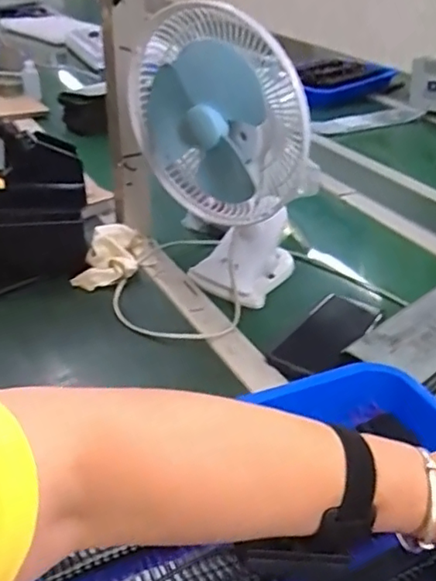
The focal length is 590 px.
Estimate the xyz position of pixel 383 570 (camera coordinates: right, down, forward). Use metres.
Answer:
(0.113, 0.192, 0.393)

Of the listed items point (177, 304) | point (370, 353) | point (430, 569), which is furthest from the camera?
point (177, 304)

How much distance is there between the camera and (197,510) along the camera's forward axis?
0.973 feet

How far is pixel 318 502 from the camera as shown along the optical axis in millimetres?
309

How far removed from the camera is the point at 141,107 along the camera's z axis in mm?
668

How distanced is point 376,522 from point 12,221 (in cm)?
55.0

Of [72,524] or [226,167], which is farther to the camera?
[226,167]

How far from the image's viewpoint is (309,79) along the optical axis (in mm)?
1623

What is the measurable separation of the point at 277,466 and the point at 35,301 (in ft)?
1.580

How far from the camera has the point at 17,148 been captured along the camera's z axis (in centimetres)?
70.0

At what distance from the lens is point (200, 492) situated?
29.1 centimetres

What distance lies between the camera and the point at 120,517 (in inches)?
11.14

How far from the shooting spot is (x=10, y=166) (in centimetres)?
69.1

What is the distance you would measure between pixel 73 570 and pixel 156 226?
554mm

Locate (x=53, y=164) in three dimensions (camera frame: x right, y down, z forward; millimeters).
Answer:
(-194, -149, 716)

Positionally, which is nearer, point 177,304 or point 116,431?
point 116,431

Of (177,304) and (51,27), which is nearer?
(177,304)

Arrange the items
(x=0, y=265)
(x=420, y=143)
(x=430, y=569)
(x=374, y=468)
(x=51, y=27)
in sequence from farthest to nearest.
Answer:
(x=51, y=27) > (x=420, y=143) > (x=0, y=265) > (x=430, y=569) > (x=374, y=468)

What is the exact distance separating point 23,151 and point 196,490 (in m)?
0.533

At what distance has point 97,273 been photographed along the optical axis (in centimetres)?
72.4

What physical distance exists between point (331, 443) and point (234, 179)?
347 mm

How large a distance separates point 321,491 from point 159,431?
0.095 m

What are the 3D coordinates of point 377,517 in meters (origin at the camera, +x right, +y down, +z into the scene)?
(0.090, 0.129, 0.326)
